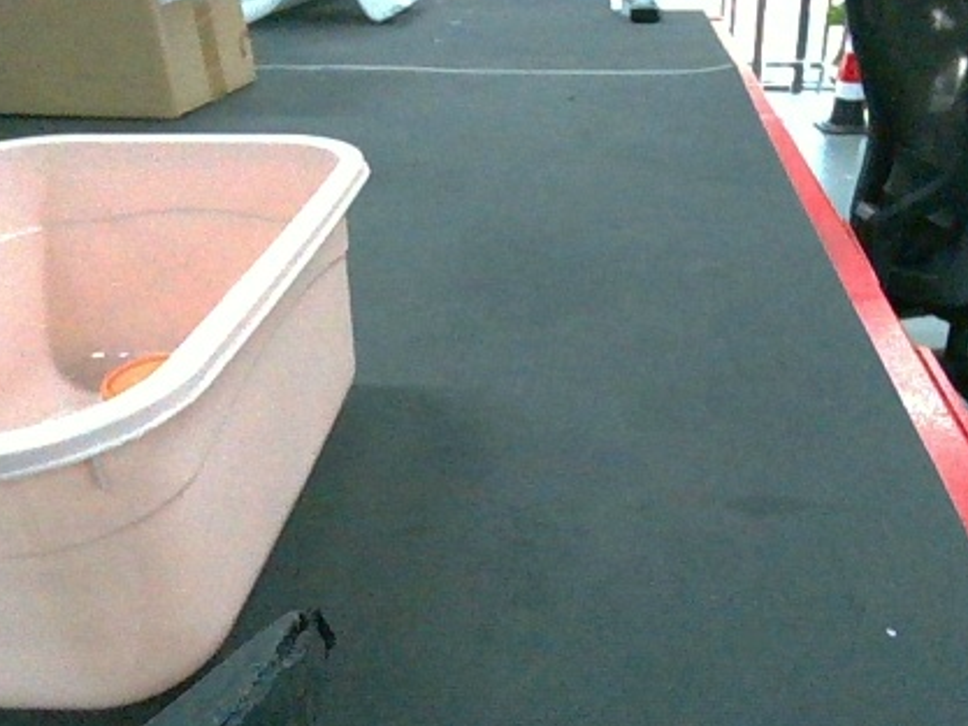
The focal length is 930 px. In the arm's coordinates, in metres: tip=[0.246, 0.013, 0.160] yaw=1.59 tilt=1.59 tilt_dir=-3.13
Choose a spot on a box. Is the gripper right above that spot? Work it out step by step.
Box: pixel (73, 455)
Where the gripper would land: below the picture
Gap right in the picture: about -0.162 m
Gap up in the picture: about 0.147 m
Picture right, in the arm's axes = (cos(yaw), sin(yaw)) = (cos(1.59), sin(1.59)) = (-0.019, 1.000)
Picture up, in the arm's axes = (-sin(yaw), cos(yaw)) = (-1.000, -0.019)
Move = gap right * picture right + gap up * picture up = -0.162 * (-0.019, 1.000) + 0.147 * (-1.000, -0.019) = (-0.144, -0.165) m
Target = tip + move = (0.246, 0.013) + (-0.144, -0.165) = (0.102, -0.152) m
Length of the move = sqrt((-0.144)^2 + (-0.165)^2) = 0.219 m
Lined up (within 0.02 m)? 0.219 >= 0.02, so no
